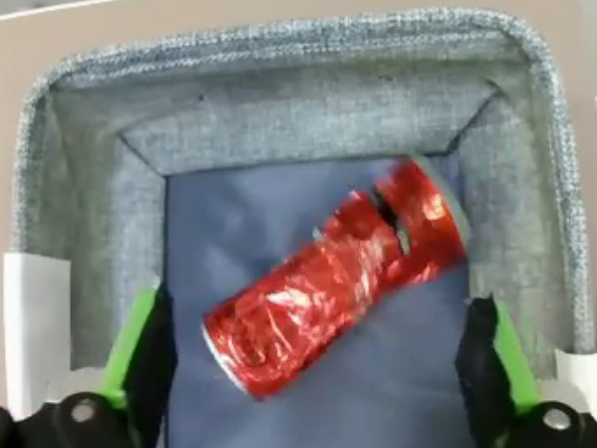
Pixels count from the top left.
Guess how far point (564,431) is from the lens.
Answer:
9.7 centimeters
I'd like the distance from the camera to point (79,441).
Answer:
9.5 centimeters
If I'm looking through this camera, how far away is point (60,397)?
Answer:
10.7 centimeters
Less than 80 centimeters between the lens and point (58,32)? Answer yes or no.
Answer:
yes
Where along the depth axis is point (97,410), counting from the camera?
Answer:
10.2 centimeters
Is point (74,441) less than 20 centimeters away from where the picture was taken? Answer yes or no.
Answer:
yes
